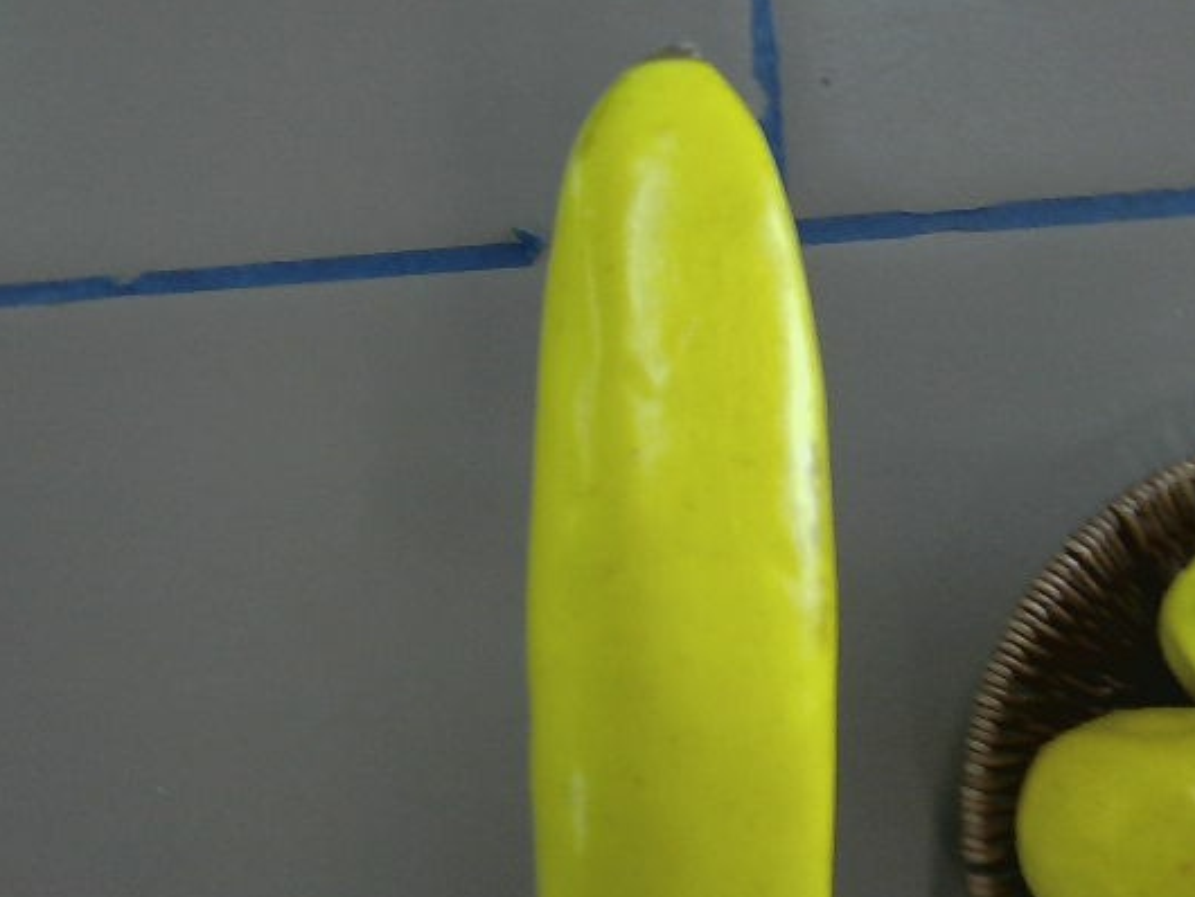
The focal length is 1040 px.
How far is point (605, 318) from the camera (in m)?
0.127
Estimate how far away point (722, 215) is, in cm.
13.2
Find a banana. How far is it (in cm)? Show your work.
Pixel: (679, 546)
Edge pixels: (533, 519), (830, 519)
Span in pixels = 830 - 533 = 297 px
Physical span: about 3.6 cm
Distance = focal length * physical span / span in pixels = 1040 * 3.6 / 297 = 12.6 cm
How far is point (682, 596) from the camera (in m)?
0.116
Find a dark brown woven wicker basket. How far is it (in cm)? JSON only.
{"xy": [1076, 656], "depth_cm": 30.6}
